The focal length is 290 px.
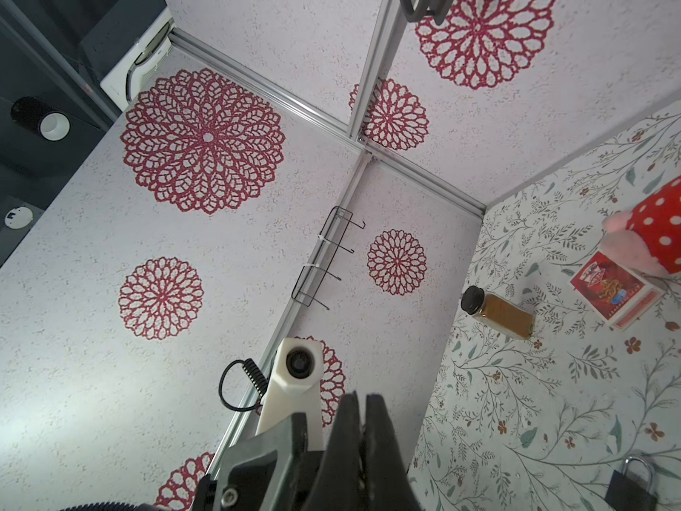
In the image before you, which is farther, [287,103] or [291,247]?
[287,103]

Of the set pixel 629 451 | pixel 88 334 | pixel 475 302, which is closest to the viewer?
pixel 629 451

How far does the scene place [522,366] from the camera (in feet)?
1.377

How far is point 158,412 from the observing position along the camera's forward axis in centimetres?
62.7

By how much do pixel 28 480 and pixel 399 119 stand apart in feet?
3.266

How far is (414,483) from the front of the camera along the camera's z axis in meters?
0.563

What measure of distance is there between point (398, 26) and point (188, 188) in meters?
0.568

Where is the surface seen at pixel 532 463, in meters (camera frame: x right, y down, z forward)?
(0.241, 0.243, 0.343)

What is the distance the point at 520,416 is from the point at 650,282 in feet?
0.751

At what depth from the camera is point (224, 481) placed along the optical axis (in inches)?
5.79

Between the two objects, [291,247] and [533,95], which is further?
[291,247]

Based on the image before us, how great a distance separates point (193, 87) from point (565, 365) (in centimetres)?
96.4

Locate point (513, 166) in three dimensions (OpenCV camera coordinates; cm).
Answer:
(40.6, -19.6, 63.1)

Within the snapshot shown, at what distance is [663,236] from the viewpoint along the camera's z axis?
246mm

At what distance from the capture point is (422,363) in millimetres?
727

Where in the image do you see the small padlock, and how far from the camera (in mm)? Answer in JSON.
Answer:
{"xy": [631, 484], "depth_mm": 238}

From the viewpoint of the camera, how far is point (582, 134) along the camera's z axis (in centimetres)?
49.3

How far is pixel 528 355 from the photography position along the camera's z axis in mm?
416
